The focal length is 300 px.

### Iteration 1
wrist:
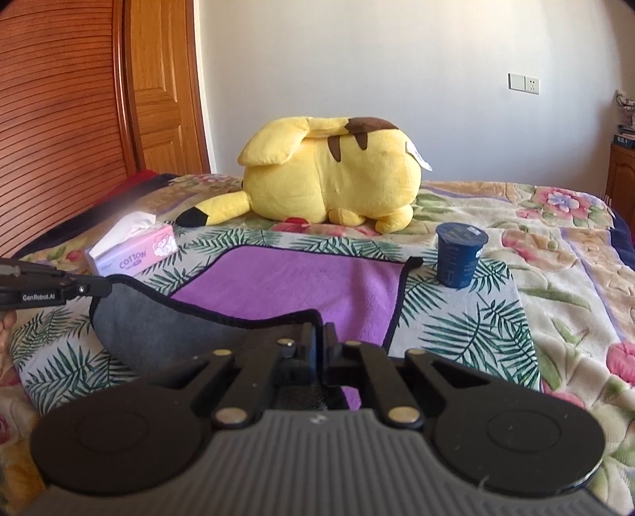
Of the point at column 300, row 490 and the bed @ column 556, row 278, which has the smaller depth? point at column 300, row 490
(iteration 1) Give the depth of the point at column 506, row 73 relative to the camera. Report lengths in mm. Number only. 965
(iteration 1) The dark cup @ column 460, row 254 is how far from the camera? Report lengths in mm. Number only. 307

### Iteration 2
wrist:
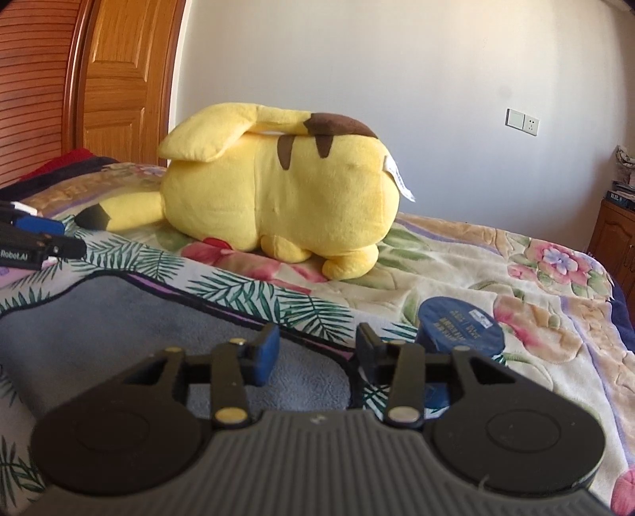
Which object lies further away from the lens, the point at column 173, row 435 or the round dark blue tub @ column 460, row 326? round dark blue tub @ column 460, row 326
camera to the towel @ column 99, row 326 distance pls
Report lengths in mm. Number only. 187

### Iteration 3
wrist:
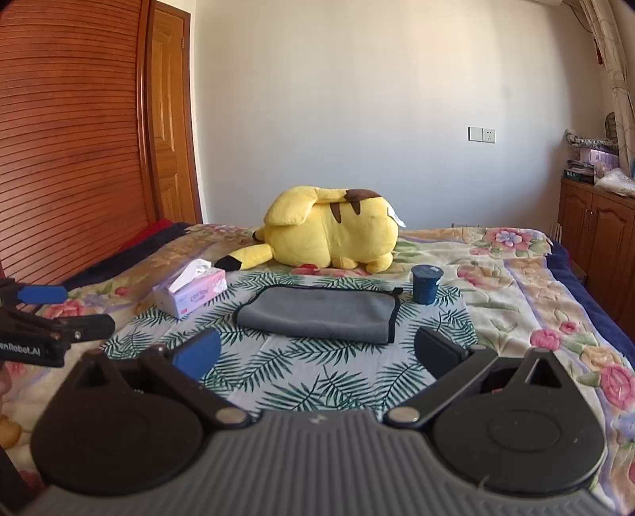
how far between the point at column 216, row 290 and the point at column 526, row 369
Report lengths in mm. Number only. 625
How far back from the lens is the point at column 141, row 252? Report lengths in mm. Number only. 828

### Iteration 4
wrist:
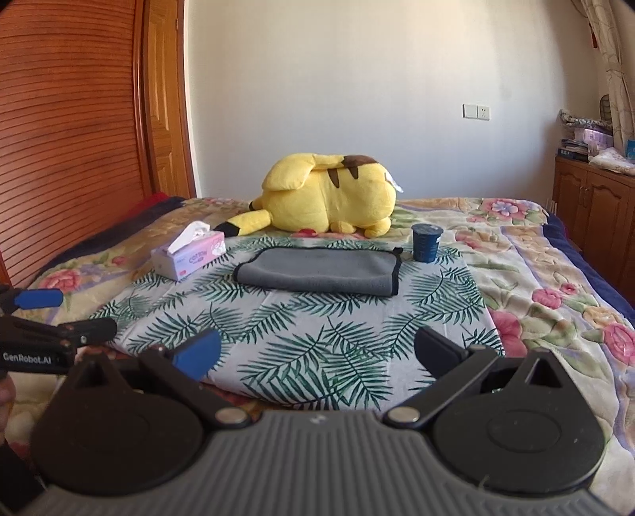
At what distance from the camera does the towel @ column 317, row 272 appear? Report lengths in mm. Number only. 515
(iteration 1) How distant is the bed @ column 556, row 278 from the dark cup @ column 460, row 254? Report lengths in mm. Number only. 216
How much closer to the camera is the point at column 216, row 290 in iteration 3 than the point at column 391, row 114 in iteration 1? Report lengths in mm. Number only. 683
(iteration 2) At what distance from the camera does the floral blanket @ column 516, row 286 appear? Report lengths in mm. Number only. 414
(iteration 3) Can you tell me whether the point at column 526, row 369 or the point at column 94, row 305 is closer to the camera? point at column 526, row 369
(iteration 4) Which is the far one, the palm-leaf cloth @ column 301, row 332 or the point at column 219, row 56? point at column 219, row 56
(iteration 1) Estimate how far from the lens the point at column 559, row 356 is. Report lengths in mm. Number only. 228
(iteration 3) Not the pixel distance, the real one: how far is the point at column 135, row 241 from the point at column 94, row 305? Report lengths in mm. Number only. 388
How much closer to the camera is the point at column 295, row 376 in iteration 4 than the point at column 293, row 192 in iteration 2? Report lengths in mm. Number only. 69
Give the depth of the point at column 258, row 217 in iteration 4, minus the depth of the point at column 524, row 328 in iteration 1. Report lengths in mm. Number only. 519
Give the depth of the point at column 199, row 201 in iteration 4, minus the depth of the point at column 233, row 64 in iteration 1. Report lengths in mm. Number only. -362
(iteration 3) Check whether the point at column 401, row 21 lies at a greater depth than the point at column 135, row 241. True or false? True
